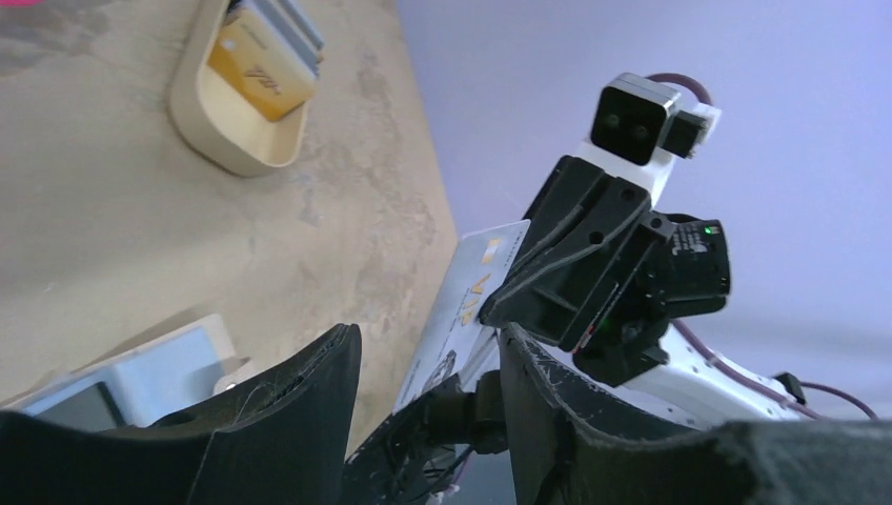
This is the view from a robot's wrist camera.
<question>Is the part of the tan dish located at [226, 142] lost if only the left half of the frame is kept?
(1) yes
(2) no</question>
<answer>2</answer>
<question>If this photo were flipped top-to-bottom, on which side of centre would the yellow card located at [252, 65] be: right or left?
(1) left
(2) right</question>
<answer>1</answer>
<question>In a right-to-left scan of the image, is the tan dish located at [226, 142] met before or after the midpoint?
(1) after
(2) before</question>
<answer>1</answer>
